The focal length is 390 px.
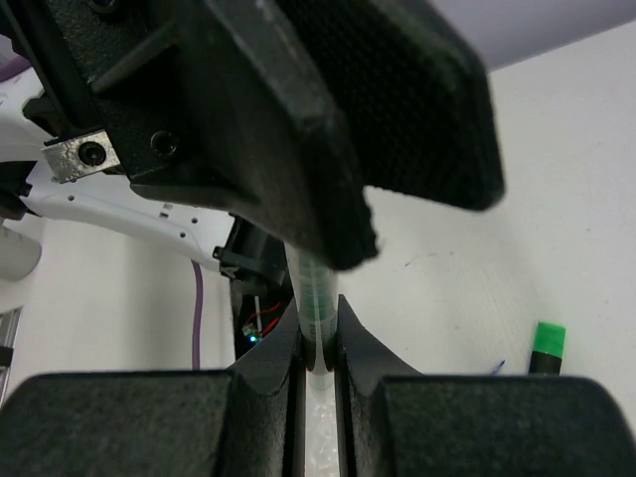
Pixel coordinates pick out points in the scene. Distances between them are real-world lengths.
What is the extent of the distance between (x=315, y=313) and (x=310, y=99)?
2.66 inches

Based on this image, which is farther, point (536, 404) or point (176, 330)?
point (176, 330)

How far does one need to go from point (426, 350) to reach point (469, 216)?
17.7 cm

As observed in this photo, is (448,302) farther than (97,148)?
Yes

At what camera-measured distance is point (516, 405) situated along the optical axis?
1.26 inches

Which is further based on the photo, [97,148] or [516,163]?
[516,163]

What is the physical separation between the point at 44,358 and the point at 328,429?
0.46 m

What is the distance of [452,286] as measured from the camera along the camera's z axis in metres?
0.46

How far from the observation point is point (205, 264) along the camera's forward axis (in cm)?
39.5

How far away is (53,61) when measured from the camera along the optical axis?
3.34 inches

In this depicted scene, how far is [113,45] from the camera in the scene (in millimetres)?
74

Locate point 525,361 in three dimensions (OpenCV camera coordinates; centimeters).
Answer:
(20.8, 12.2, 40.5)

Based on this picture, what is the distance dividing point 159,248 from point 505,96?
0.56 metres

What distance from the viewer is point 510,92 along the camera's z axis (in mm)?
554

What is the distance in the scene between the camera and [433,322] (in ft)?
1.47

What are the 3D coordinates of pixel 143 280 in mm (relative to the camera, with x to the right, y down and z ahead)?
(-278, 55, 592)

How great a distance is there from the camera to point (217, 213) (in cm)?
38.7
